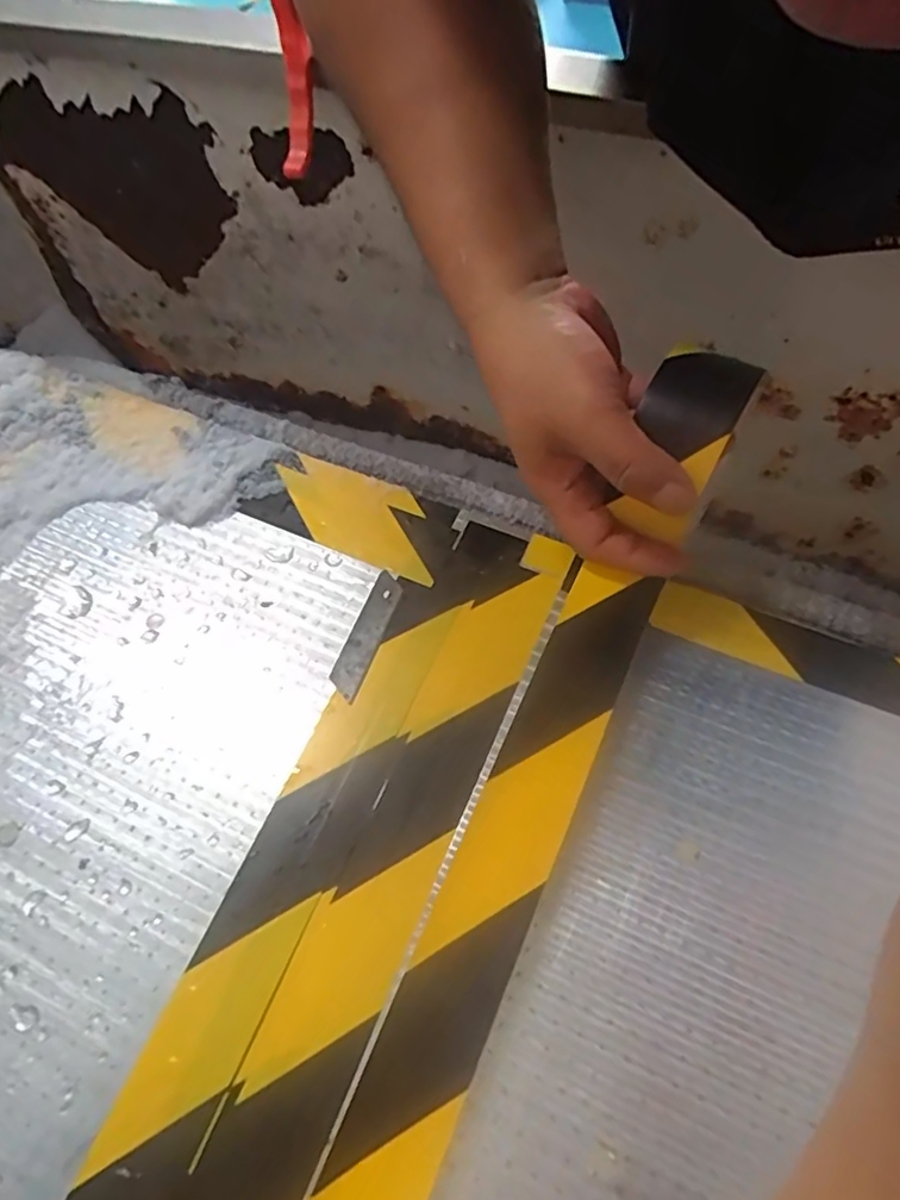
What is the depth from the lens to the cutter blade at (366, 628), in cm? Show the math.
Opposite edges: (394, 578), (339, 693)
Physical size parallel to the image plane ~ 6.8 cm
Apparent size = sqrt((394 - 339)**2 + (693 - 578)**2) = 127 px
Focal length ~ 670 px
Distance = focal length * physical size / apparent size = 670 * 6.8 / 127 = 35.9 cm
